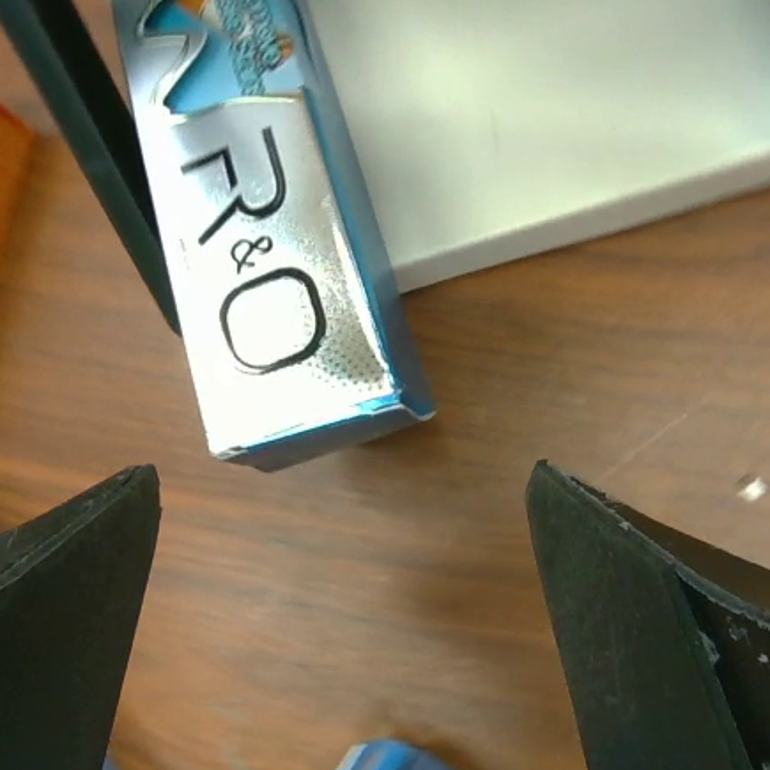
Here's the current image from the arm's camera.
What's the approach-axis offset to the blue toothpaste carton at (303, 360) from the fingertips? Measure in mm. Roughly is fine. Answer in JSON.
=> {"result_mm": 27}
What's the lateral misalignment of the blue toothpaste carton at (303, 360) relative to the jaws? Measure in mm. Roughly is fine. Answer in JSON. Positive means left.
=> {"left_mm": 9}
